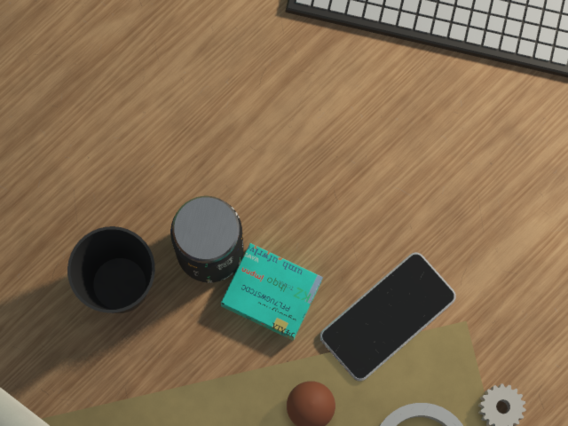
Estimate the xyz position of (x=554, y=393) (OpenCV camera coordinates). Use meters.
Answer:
(0.284, 0.190, 1.741)

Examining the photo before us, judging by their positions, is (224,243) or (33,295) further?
(33,295)

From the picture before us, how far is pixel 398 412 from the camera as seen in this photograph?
170.9 cm

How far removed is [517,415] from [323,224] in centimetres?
28.7

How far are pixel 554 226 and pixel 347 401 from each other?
29.1 centimetres

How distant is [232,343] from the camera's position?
1747 mm

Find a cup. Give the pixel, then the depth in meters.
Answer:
(111, 270), 1.756 meters

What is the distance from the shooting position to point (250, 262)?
173.7 cm

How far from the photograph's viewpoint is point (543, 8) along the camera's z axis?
1.807 metres

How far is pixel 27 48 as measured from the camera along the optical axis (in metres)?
1.806

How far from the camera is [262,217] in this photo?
5.818ft

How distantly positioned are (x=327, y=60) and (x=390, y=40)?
2.91 inches

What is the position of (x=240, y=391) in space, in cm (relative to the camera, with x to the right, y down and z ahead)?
(-4.6, 18.8, 173.6)

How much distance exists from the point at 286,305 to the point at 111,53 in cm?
34.0

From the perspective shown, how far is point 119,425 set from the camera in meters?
1.728

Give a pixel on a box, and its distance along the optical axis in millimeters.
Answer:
[272, 291], 1731 millimeters

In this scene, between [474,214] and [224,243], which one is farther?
[474,214]

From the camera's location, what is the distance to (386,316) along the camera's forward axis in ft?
5.723
